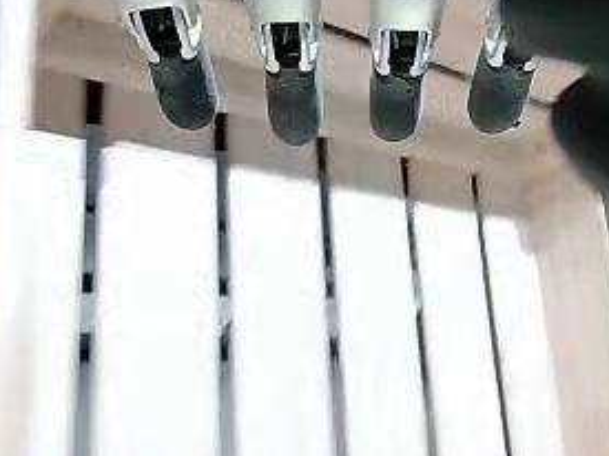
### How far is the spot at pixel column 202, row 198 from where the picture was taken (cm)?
41.7

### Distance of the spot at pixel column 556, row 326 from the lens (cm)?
54.2

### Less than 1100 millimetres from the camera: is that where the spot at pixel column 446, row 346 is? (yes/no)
yes

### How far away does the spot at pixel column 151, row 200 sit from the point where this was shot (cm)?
39.7

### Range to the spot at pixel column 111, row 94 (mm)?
406

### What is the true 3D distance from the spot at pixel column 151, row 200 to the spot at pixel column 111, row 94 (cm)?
6.4

